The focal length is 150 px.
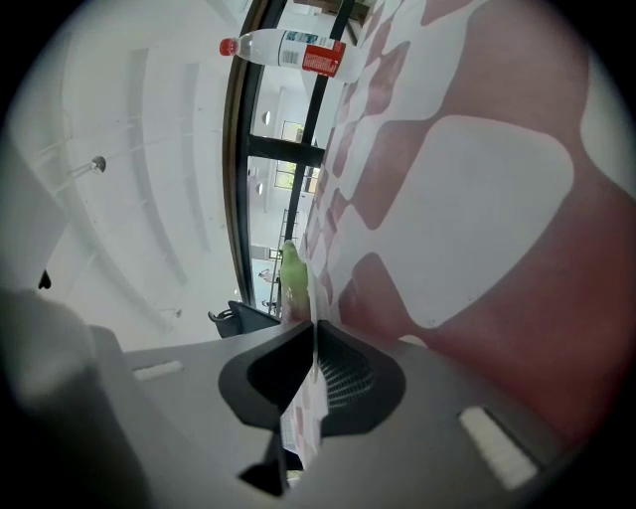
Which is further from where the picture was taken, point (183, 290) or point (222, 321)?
point (183, 290)

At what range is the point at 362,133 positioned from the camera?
144 mm

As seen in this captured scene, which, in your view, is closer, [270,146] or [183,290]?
[270,146]

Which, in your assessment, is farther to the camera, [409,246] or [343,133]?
[343,133]

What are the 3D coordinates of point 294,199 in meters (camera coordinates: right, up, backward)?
(-0.088, 0.184, -0.515)

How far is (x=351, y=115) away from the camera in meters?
0.182

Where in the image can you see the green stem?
[291, 279]

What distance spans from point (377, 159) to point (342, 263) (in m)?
0.109

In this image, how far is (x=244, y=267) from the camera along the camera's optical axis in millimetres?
699

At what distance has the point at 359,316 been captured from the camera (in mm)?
116

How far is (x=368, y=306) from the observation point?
107mm

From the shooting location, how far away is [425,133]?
0.063 metres

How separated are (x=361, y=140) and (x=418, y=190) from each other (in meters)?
0.119

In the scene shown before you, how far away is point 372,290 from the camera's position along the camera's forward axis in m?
0.105

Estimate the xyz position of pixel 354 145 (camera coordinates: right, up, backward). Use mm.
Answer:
(44, 133, -165)

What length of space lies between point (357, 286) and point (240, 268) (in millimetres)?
708

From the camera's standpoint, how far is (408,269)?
2.93 inches

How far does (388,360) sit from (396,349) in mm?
10
